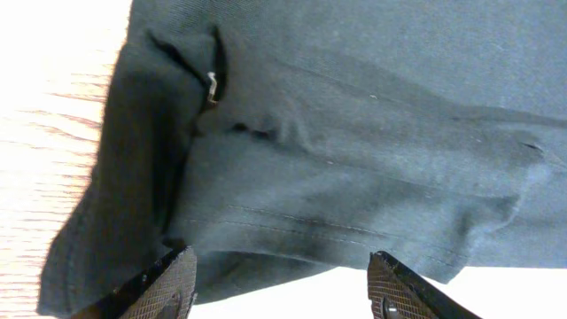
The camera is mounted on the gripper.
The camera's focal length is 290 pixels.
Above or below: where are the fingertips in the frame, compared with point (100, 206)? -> below
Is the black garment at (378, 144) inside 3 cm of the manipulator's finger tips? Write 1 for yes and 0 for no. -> 0
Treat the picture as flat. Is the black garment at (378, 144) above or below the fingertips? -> above
